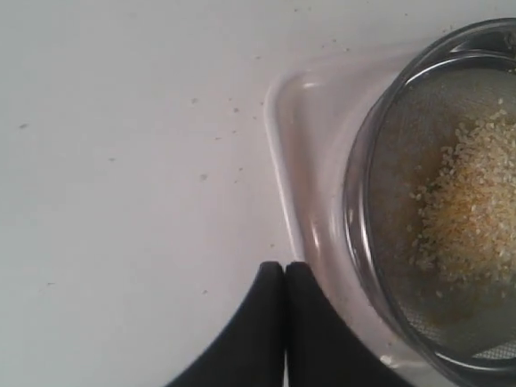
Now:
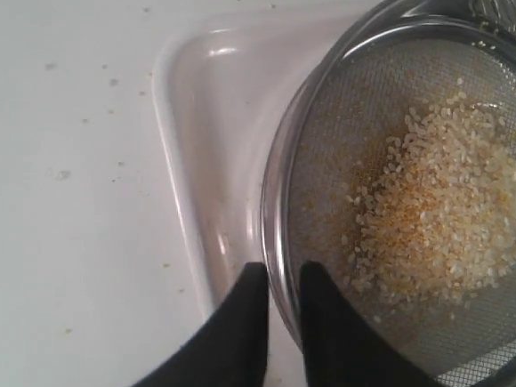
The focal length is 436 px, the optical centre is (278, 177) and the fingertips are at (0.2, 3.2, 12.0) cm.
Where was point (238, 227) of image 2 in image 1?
[325, 217]
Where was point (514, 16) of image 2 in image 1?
out of view
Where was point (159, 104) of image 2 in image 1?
[269, 125]
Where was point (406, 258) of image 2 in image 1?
[460, 243]
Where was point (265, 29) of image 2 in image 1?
[343, 67]
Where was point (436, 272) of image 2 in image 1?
[487, 256]
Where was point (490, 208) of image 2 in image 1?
out of view
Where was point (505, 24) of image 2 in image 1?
out of view
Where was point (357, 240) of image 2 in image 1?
[419, 229]
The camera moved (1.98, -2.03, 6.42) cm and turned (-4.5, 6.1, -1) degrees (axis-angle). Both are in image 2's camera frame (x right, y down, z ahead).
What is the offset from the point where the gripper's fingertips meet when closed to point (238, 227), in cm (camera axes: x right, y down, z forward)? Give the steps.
Match in image 1: (325, 217)
Lens distortion: small
Without the rotation = (325, 217) rotated by (4.5, -6.1, 1) degrees = (278, 183)
Disparity in y = 183 − 227 = -44 px
Pixels from centre = 183 − 177 = 6 px
Depth = (focal length × move down − pixels from centre × move ahead) ÷ disparity = (436 × (-2.03) − 6 × 6.42) ÷ (-44) = (-885.08 − 38.52) ÷ (-44) = -923.6 ÷ (-44) = 21.0 cm
Right of the camera = (x − centre x) × depth ÷ focal length = (238 − 278) × 21.0 ÷ 436 = -1.9 cm
Down from the camera = (y − centre y) × depth ÷ focal length = (227 − 177) × 21.0 ÷ 436 = 2.4 cm
From the fingertips = (right, down, depth) − fingertips = (-1.9, 2.4, 21.0) − (0.2, 3.2, 12.0) = (-2.1, -0.8, 9.0) cm
Between the fingers? no
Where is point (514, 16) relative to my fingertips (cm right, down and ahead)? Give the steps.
Match in image 1: out of view, so can't triangulate
Depth ≈ 21.4 cm
Right of the camera ≈ 11.4 cm
Down from the camera ≈ -7.8 cm
From the fingertips = (right, down, depth) − fingertips = (11.4, -7.8, 21.4) − (0.2, 3.2, 12.0) = (11.2, -11.0, 9.4) cm
Between the fingers? no
